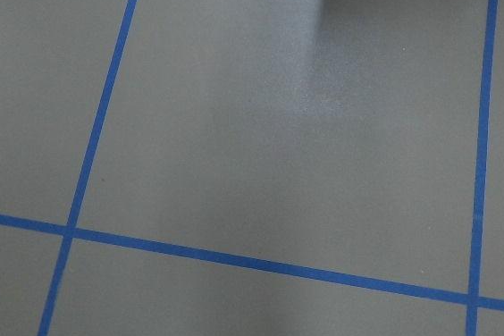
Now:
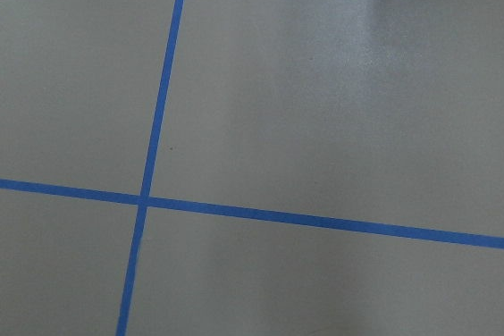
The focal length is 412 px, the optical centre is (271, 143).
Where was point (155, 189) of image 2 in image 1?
[83, 219]
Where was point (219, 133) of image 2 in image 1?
[153, 167]
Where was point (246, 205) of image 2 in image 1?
[174, 241]
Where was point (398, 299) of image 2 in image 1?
out of view
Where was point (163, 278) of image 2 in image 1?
[82, 312]
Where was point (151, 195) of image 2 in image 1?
[78, 226]
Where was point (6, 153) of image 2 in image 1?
out of view
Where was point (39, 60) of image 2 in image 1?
out of view
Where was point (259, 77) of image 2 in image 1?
[198, 114]
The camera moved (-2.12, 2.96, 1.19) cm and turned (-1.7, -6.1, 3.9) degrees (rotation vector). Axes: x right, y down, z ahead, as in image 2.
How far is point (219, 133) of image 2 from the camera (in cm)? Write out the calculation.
Same point in image 1: (153, 167)
Lens distortion: small
With the camera's turn undone = (153, 167) rotated by (1.7, 6.1, -3.9) degrees = (201, 161)
Disparity in y = 161 - 133 = 28 px
Pixels from centre = 161 - 143 = 18 px
Depth = (focal length * move down - pixels from centre * move ahead) / disparity = (412 * 2.96 - 18 * 1.19) / 28 = (1219.52 - 21.42) / 28 = 1198.1 / 28 = 42.8 cm
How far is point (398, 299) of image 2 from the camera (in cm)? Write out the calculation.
Same point in image 1: out of view, so can't triangulate
Depth by eye: about 37.7 cm
